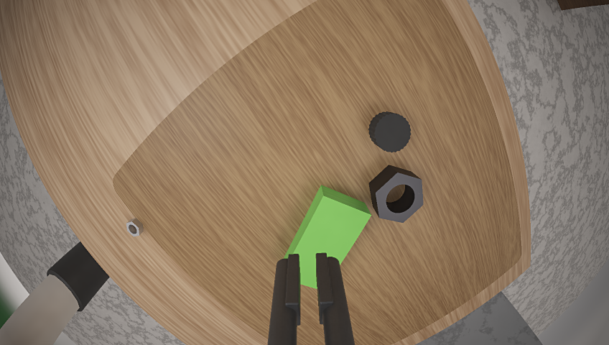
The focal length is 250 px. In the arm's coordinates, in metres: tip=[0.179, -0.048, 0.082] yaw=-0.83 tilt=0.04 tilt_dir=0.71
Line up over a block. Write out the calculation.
Block: pixel (327, 231)
Going straight down, the gripper lands at: (305, 193)
Gap right in the image ≈ 0.016 m
Gap up in the image ≈ -0.023 m
Image right, in the arm's axes = (cos(yaw), sin(yaw)) = (cos(-0.83), sin(-0.83)) = (0.675, -0.738)
Image up, in the arm's axes = (-sin(yaw), cos(yaw)) = (0.738, 0.675)
Move = gap right × image right + gap up × image up = 0.016 × (0.675, -0.738) + (-0.023) × (0.738, 0.675) = (-0.006, -0.027) m
New position = tip + move = (0.179, -0.048) + (-0.006, -0.027) = (0.173, -0.075) m
Length of the move = √((-0.006)² + (-0.027)²) = 0.028 m
Already lined up (within 0.02 m)? 0.028 ≥ 0.02, so no
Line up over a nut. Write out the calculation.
Nut: pixel (404, 202)
Going straight down, the gripper lands at: (305, 193)
Gap right in the image ≈ 0.082 m
Gap up in the image ≈ -0.008 m
Image right, in the arm's axes = (cos(yaw), sin(yaw)) = (cos(-0.83), sin(-0.83)) = (0.675, -0.738)
Image up, in the arm's axes = (-sin(yaw), cos(yaw)) = (0.738, 0.675)
Move = gap right × image right + gap up × image up = 0.082 × (0.675, -0.738) + (-0.008) × (0.738, 0.675) = (0.049, -0.066) m
New position = tip + move = (0.179, -0.048) + (0.049, -0.066) = (0.228, -0.114) m
Length of the move = √(0.049² + (-0.066)²) = 0.082 m
Already lined up (within 0.02 m)? 0.082 ≥ 0.02, so no
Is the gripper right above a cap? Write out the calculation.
Cap: pixel (389, 131)
Going straight down, the gripper lands at: (305, 193)
Gap right in the image ≈ 0.061 m
Gap up in the image ≈ 0.051 m
Image right, in the arm's axes = (cos(yaw), sin(yaw)) = (cos(-0.83), sin(-0.83)) = (0.675, -0.738)
Image up, in the arm's axes = (-sin(yaw), cos(yaw)) = (0.738, 0.675)
Move = gap right × image right + gap up × image up = 0.061 × (0.675, -0.738) + 0.051 × (0.738, 0.675) = (0.079, -0.011) m
New position = tip + move = (0.179, -0.048) + (0.079, -0.011) = (0.258, -0.059) m
Length of the move = √(0.079² + (-0.011)²) = 0.080 m
Lined up (within 0.02 m)? 0.080 ≥ 0.02, so no
